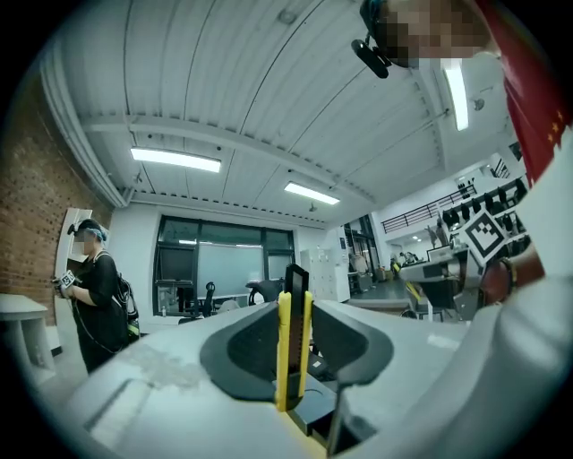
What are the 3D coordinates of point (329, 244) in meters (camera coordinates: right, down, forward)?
(1.360, 0.359, 4.582)

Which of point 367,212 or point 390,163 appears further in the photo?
point 367,212

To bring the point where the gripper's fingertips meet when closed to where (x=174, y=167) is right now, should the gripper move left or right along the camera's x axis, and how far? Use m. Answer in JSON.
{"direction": "left", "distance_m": 1.911}

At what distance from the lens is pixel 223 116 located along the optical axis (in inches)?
45.83

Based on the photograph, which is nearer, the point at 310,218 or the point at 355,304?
the point at 355,304

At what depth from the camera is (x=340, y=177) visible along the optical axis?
239.8cm

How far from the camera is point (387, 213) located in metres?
5.250

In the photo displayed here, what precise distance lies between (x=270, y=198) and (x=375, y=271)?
5356 mm

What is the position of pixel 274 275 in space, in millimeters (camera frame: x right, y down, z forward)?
(-447, 1135, 3561)

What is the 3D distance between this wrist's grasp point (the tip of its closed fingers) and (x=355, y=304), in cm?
411.2

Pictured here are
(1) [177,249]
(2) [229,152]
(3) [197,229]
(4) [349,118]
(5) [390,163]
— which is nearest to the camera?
(4) [349,118]

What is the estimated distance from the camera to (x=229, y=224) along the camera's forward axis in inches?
131.90

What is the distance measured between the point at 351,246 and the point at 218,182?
193.15 inches

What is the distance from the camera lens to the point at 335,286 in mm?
3580

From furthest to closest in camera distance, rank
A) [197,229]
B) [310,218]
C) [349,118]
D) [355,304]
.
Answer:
[310,218], [355,304], [197,229], [349,118]

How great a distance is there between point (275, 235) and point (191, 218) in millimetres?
2322

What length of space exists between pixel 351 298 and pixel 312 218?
286.0cm

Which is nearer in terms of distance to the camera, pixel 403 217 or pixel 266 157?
pixel 266 157

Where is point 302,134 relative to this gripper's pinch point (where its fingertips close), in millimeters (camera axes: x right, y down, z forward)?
(140, -1363, 1414)

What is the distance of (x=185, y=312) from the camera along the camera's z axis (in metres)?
2.082

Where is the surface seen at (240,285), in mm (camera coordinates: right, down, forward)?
(-1203, 1230, 2990)

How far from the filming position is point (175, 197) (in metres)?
2.373

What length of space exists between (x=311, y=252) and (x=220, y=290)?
237.7 cm

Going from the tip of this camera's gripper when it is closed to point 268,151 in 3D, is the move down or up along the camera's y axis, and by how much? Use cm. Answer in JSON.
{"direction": "up", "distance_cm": 114.3}

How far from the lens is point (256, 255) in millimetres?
3460

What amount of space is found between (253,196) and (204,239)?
1561 millimetres

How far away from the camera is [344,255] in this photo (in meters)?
4.767
